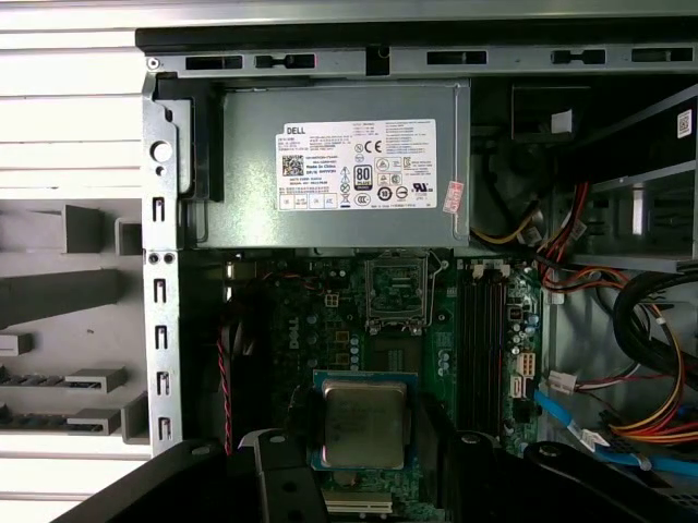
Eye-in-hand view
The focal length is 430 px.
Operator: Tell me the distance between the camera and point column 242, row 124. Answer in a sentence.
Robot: From the viewpoint of this photo, point column 242, row 124 is 21.1 centimeters away.
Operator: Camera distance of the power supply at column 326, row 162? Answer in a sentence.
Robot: From the look of it, the power supply at column 326, row 162 is 21.0 centimeters from the camera.
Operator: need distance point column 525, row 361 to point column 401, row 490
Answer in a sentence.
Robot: Between point column 525, row 361 and point column 401, row 490, the distance is 15.0 centimeters.
